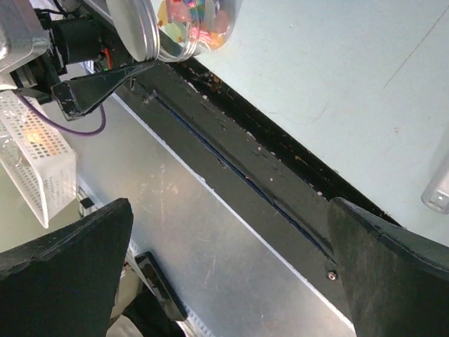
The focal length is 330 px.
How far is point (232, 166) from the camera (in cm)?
41.9
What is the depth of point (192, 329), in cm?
71.4
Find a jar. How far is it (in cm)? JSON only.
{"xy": [185, 9], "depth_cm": 32.7}
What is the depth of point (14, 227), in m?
1.634
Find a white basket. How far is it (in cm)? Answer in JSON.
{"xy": [37, 155], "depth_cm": 71.4}
